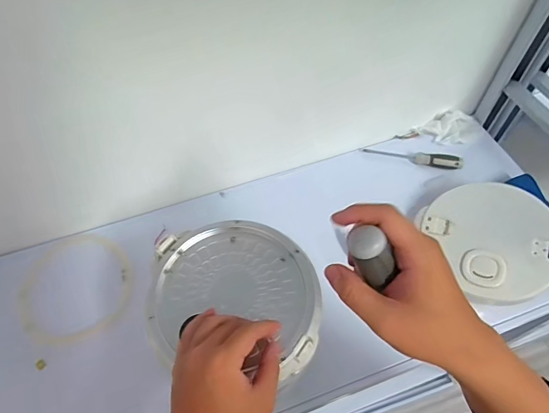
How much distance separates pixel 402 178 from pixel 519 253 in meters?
0.237

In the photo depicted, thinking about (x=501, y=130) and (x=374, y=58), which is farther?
(x=501, y=130)

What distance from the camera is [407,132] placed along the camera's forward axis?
84.9 cm

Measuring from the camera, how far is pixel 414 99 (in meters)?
0.809

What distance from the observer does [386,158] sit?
808 millimetres

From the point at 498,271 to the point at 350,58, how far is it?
0.466m

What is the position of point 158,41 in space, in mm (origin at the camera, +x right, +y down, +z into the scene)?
(-225, -320, 761)

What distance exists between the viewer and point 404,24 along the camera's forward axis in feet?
2.378

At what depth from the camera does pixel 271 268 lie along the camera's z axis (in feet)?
1.542

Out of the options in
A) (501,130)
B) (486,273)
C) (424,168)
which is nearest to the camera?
(486,273)

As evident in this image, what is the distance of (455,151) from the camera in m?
0.833

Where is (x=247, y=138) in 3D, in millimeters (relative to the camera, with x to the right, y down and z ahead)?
(-58, -144, 839)

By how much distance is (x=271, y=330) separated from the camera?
0.382 m

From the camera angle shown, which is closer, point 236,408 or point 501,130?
point 236,408

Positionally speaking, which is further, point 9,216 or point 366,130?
point 366,130

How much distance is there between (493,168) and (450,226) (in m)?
0.210

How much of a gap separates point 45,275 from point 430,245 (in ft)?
2.102

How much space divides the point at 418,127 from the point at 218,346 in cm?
67.8

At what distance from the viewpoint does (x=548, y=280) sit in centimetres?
61.4

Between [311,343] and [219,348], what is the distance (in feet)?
0.416

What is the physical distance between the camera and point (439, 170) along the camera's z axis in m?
0.780

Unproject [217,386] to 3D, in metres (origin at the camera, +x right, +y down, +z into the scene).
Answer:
(-0.048, 0.151, 0.334)

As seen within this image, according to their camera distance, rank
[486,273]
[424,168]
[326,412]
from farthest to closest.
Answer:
[326,412] → [424,168] → [486,273]
